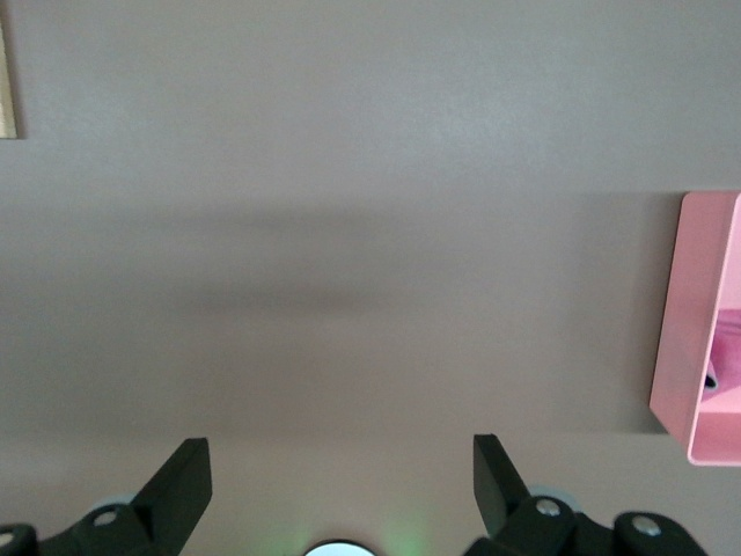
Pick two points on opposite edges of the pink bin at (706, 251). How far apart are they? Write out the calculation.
True size ≈ 32.0 cm
Edges: (695, 192), (695, 463)
Size in the image = 463 - 192 = 271 px
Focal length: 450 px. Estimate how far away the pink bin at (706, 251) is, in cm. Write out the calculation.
Distance = focal length × true size / size in the image = 450 × 32.0 / 271 = 53.1 cm
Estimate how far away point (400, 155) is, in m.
0.547
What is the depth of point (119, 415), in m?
0.654
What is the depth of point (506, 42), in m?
0.509
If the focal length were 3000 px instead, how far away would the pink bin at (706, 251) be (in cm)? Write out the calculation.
Distance = focal length × true size / size in the image = 3000 × 32.0 / 271 = 354.2 cm
